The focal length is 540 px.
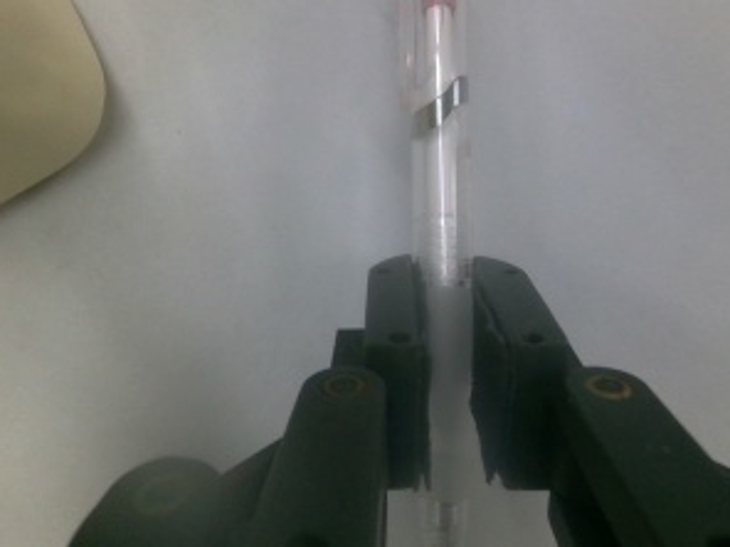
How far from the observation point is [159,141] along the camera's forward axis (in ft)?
0.447

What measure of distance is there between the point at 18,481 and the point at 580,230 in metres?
0.147

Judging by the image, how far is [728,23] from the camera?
4.99 inches

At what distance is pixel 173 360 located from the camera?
13.1 centimetres

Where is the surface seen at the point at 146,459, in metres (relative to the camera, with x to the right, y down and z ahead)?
(-0.051, 0.044, 0.130)

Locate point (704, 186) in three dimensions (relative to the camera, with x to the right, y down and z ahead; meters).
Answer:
(0.082, -0.021, 0.124)

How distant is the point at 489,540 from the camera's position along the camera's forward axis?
0.120 m

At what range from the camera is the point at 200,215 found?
134mm

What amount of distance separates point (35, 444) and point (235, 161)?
0.083 m

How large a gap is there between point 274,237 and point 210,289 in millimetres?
20

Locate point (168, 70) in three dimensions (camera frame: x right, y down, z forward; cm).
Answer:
(-4.9, -5.2, 13.8)

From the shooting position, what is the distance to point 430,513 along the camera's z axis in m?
0.087

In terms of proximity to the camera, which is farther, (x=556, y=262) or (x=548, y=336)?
(x=556, y=262)

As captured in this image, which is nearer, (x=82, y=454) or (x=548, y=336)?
(x=548, y=336)

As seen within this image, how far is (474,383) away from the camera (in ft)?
0.282

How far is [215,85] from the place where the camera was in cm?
13.6

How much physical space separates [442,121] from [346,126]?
0.051 metres

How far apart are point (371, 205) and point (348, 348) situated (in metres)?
0.053

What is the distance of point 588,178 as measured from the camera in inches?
4.99
